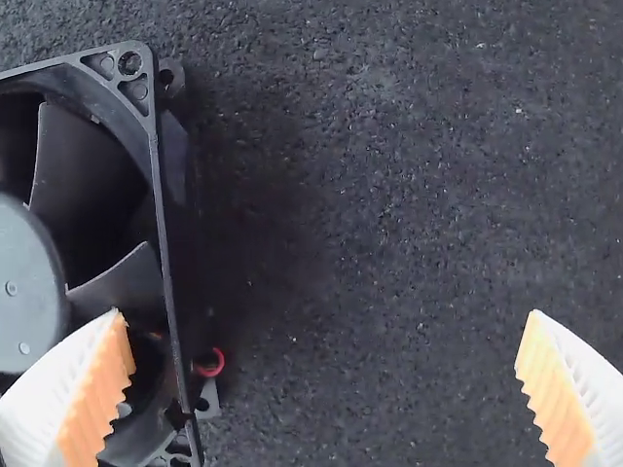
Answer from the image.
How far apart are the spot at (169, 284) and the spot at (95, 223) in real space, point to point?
~2.5 cm
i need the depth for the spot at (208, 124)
Somewhere near 12.5 cm.
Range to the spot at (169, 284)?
That's 9.4 cm.
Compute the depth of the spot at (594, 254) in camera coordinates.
Roughly 13.4 cm from the viewpoint.
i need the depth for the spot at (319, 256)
Its depth is about 13.2 cm.
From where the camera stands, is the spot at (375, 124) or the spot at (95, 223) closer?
the spot at (95, 223)
